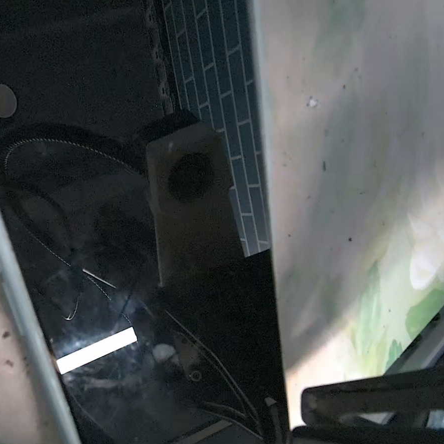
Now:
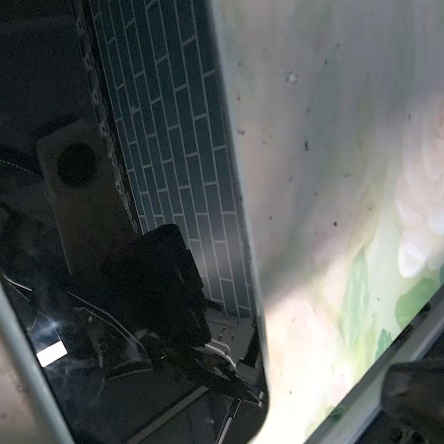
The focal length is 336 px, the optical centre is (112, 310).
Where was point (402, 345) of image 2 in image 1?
[411, 355]
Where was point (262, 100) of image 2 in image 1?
[284, 124]
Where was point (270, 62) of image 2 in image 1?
[292, 88]
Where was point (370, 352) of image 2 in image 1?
[381, 362]
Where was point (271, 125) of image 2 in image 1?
[291, 147]
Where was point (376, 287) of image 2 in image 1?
[388, 299]
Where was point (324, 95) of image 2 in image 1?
[342, 117]
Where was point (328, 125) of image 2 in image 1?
[345, 145]
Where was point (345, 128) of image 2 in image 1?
[361, 148]
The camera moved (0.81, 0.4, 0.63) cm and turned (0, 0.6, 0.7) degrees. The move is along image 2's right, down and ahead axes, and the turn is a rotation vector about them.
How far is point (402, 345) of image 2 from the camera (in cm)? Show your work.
In image 1: (411, 355)
Lens distortion: small
Corrected for the turn = (411, 355) rotated by (0, -0.6, -0.7) degrees = (405, 351)
Disparity in y = 351 - 345 = 6 px, too small to triangulate
Estimated depth ≈ 22.6 cm
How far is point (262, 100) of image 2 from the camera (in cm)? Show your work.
In image 1: (284, 124)
Lens distortion: small, but non-square pixels can throw off triangulation
Estimated depth ≈ 11.1 cm
